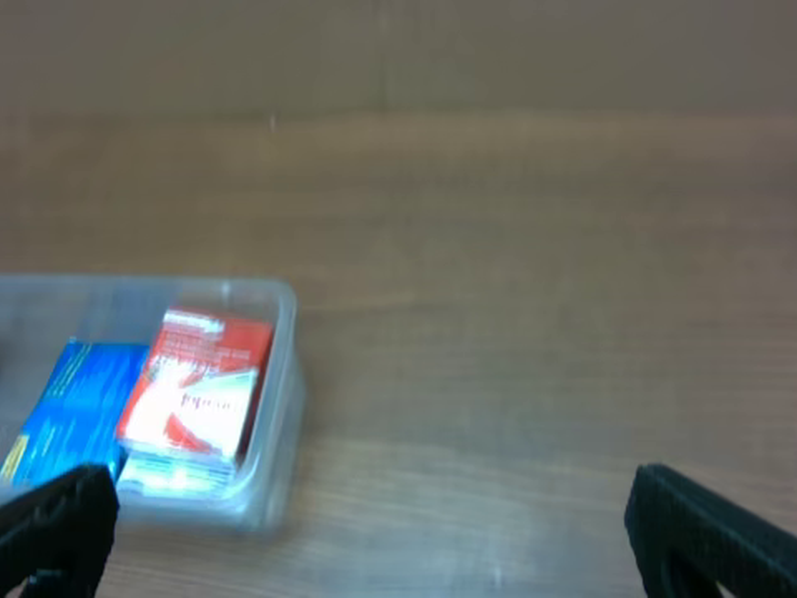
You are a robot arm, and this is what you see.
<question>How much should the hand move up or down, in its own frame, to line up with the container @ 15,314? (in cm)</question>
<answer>Down: 10.1 centimetres</answer>
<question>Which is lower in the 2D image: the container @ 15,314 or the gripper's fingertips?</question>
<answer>The gripper's fingertips</answer>
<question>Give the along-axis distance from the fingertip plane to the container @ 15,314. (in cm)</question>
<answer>27.1 centimetres</answer>
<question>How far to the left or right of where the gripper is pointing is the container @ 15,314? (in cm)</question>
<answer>Left: 25.3 centimetres</answer>
